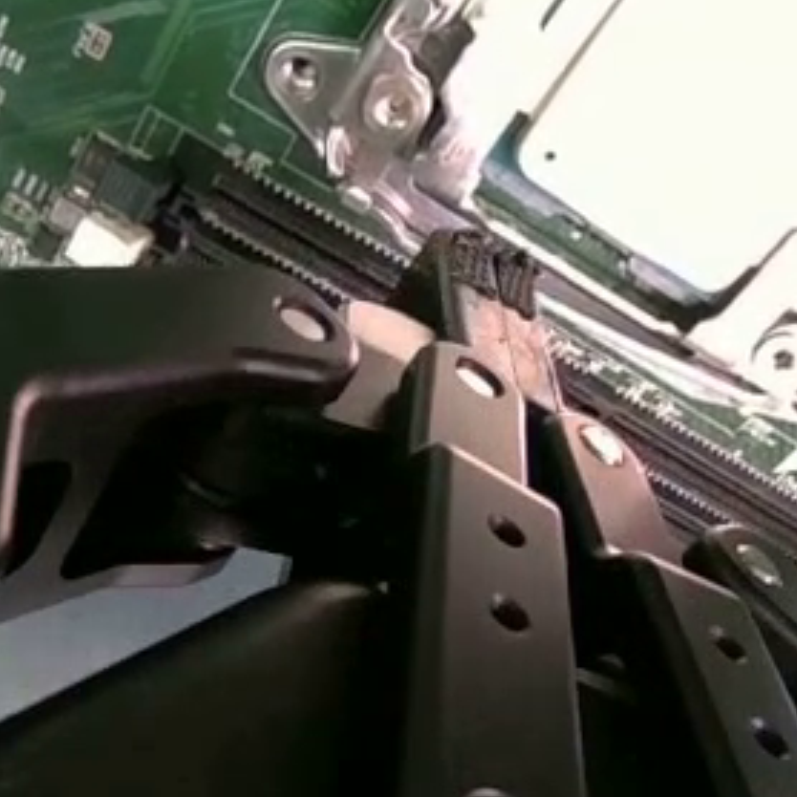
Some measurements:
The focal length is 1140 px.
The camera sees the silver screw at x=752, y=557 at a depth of 5.1 inches.
